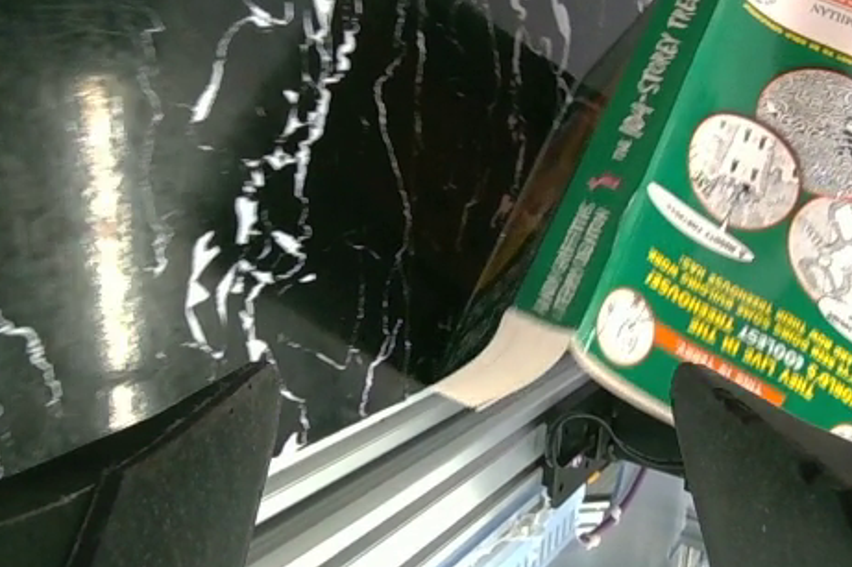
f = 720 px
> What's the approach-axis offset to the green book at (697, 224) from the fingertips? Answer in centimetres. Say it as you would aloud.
Eight centimetres.
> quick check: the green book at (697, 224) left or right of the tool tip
Right.
